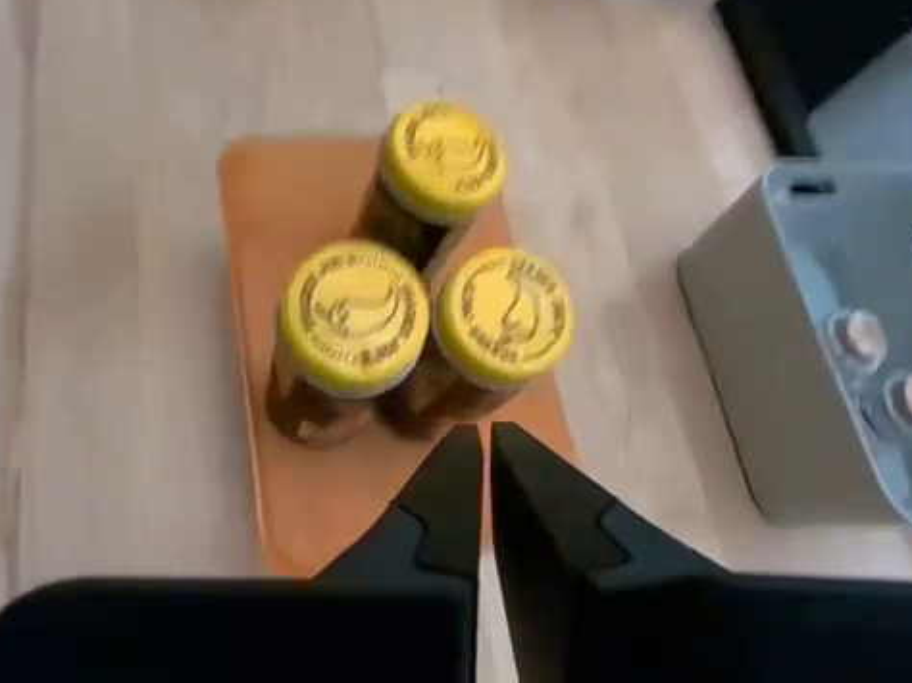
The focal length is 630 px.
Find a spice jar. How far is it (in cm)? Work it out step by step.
Location: (353, 306)
Edge pixels: (278, 322), (411, 367)
Apparent size = sqrt((411 - 278)^2 + (367 - 322)^2) = 140 px
Physical size ≈ 4.4 cm
Distance from the camera = focal length * physical size / apparent size = 630 * 4.4 / 140 = 19.8 cm
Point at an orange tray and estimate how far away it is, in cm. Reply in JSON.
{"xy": [293, 179], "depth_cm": 26.3}
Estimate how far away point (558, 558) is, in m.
0.062
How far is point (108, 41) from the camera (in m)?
0.336
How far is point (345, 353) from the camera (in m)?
0.193
